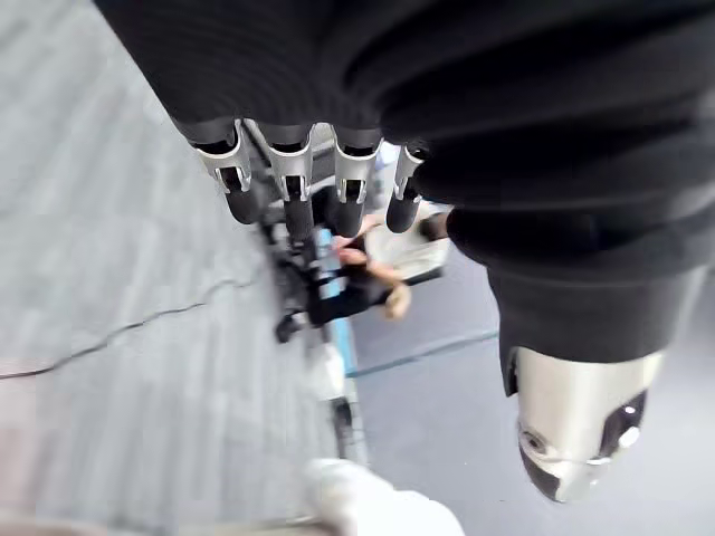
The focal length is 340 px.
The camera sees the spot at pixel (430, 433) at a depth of 2242 mm.
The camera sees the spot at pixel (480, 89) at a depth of 51 mm.
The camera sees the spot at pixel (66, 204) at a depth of 759 mm.
